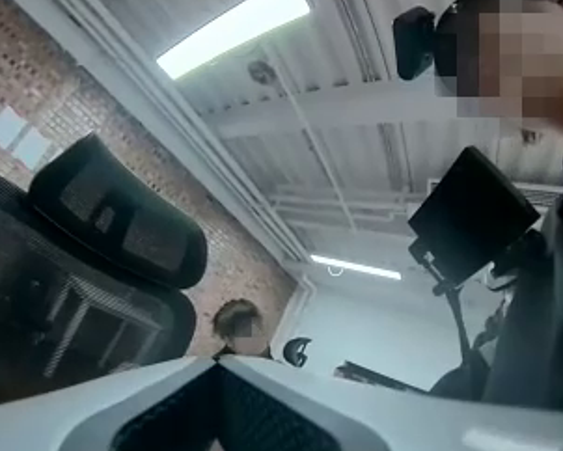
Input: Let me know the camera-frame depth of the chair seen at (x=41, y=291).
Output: That's 28.7 centimeters.
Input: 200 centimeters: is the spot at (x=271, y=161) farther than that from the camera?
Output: yep
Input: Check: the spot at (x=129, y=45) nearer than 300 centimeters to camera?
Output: yep
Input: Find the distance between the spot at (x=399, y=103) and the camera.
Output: About 179.9 centimeters from the camera.
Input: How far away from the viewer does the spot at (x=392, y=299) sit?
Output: It's roughly 433.2 centimeters from the lens.
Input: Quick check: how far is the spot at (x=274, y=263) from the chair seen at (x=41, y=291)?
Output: The distance is about 438.9 centimeters.
